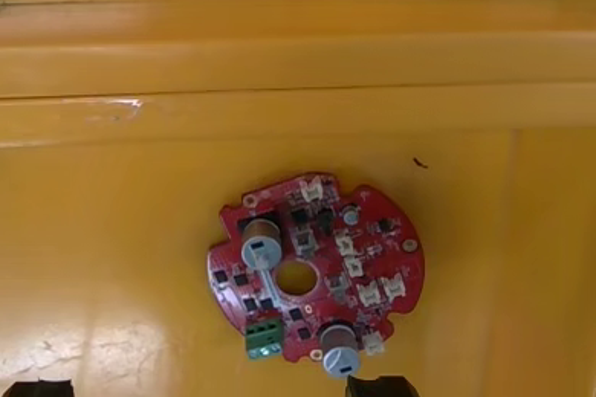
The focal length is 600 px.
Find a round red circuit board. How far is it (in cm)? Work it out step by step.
Location: (362, 257)
Endpoints: (210, 277), (423, 254)
Apparent size = sqrt((423 - 210)^2 + (277 - 254)^2) = 214 px
Real size: about 9.1 cm
Distance = focal length * real size / apparent size = 600 * 9.1 / 214 = 25.5 cm
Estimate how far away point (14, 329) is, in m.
0.268
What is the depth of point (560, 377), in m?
0.233
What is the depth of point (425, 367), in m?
0.286
